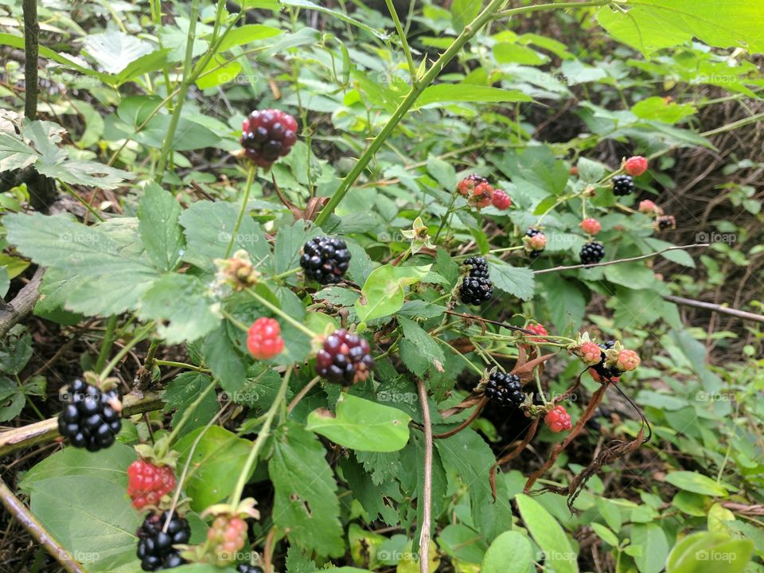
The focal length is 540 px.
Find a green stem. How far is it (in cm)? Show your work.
Position in the image: (260, 439)
Opposite edges: (231, 504), (290, 366)
Span in the image = sqrt((290 - 231)^2 + (504 - 366)^2) = 150 px
True span ≈ 4.8 cm
Distance from the camera = focal length * true span / span in the image = 540 * 4.8 / 150 = 17.3 cm
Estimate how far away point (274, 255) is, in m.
0.208
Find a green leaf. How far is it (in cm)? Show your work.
Position in the image: (305, 493)
Opposite edges: (287, 422), (322, 555)
Span in the image = sqrt((322 - 287)^2 + (555 - 422)^2) = 138 px
True span ≈ 4.5 cm
Distance from the camera = focal length * true span / span in the image = 540 * 4.5 / 138 = 17.6 cm
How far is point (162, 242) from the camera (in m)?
0.196
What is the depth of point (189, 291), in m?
0.172
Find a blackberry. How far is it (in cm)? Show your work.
Position in the image: (90, 416)
Opposite edges: (82, 380), (97, 450)
Span in the image = sqrt((97 - 82)^2 + (450 - 380)^2) = 72 px
True span ≈ 2.2 cm
Distance from the camera = focal length * true span / span in the image = 540 * 2.2 / 72 = 16.5 cm
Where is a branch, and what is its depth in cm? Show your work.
Position in the image: (619, 260)
Opposite edges: (533, 273), (707, 244)
Span in the image = sqrt((707 - 533)^2 + (273 - 244)^2) = 176 px
True span ≈ 10.4 cm
Distance from the camera = focal length * true span / span in the image = 540 * 10.4 / 176 = 31.9 cm
